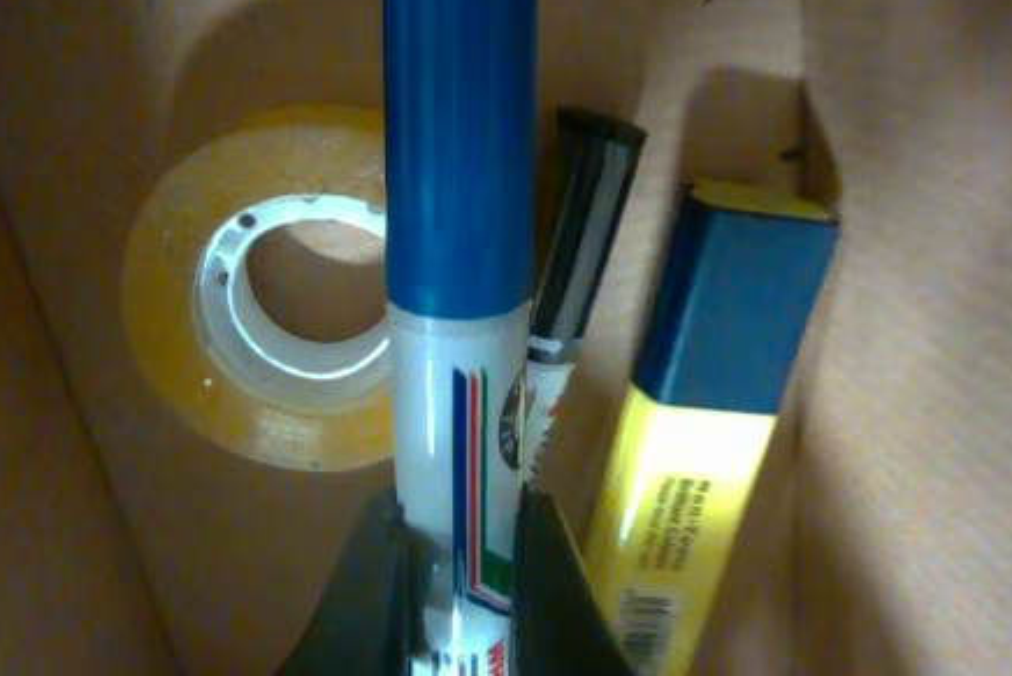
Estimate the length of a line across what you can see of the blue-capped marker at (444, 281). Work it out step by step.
Physical size ≈ 1.4 cm
Opposite edges: (388, 281), (530, 281)
Size in pixels = 530 − 388 = 142 px
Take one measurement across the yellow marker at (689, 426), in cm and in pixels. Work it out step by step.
Physical size ≈ 2.4 cm
Opposite edges: (626, 406), (765, 451)
Size in pixels = √((765 − 626)² + (451 − 406)²) = 146 px
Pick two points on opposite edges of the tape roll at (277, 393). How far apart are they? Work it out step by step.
Physical size ≈ 5.3 cm
Opposite edges: (249, 119), (259, 460)
Size in pixels = √((259 − 249)² + (460 − 119)²) = 341 px
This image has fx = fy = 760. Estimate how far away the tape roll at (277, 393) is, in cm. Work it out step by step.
Distance = focal length × physical size / size in pixels = 760 × 5.3 / 341 = 11.8 cm
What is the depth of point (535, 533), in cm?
7.9
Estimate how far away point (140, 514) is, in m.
0.14
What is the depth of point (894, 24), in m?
0.10
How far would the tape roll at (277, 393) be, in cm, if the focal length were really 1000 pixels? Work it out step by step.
Distance = focal length × physical size / size in pixels = 1000 × 5.3 / 341 = 15.5 cm
